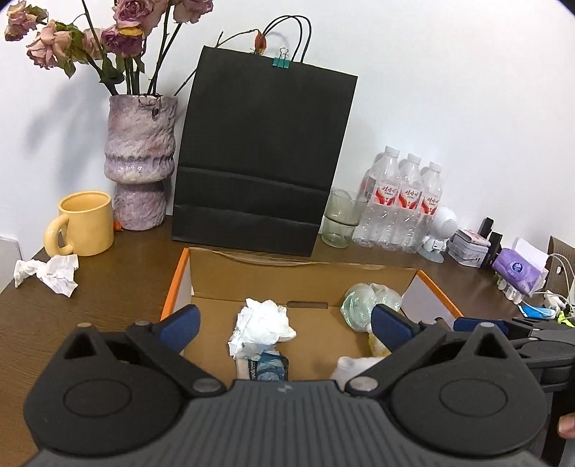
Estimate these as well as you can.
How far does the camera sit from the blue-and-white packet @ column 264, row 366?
The blue-and-white packet @ column 264, row 366 sits about 22.8 cm away.

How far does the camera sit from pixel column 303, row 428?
Pixel column 303, row 428 sits about 4.5 cm away.

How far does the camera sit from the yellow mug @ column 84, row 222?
The yellow mug @ column 84, row 222 sits about 31.1 cm away.

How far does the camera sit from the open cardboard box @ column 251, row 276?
The open cardboard box @ column 251, row 276 sits about 32.3 cm away.

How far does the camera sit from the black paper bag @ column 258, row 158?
The black paper bag @ column 258, row 158 sits about 40.7 cm away.

